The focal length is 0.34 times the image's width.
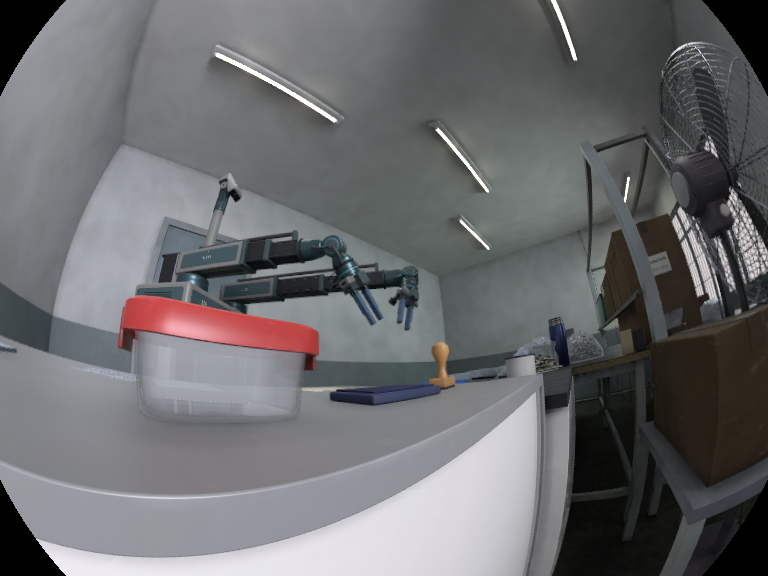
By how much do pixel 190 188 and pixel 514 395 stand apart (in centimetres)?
300.2

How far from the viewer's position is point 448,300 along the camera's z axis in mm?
5206

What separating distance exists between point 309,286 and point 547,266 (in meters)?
4.347

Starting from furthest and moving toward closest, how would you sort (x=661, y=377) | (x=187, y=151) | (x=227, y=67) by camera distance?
(x=187, y=151)
(x=227, y=67)
(x=661, y=377)

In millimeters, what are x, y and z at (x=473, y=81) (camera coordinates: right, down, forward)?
(698, -1611, 1481)

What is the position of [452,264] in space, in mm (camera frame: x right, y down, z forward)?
(1336, -458, 4912)

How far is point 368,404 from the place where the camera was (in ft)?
0.726

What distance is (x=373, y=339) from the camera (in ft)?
11.570

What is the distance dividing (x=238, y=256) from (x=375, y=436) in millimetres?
770

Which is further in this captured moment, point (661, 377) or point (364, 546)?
point (661, 377)

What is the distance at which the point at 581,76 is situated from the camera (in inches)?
46.21

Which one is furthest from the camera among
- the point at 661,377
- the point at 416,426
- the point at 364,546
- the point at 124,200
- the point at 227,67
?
the point at 124,200

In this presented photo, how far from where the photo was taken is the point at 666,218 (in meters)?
0.719

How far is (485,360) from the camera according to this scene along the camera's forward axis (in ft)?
14.367

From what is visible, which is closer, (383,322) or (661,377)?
(661,377)

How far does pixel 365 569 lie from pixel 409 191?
3.063 meters

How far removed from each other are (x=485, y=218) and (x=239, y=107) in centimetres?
326.6

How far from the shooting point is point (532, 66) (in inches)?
48.80

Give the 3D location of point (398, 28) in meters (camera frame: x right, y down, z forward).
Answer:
(0.096, -1.715, 1.092)

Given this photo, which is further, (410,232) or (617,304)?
(410,232)

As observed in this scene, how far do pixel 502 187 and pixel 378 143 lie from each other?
1.601 metres

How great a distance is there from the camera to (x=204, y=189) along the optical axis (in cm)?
213.6

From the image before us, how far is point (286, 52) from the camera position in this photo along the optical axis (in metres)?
1.181
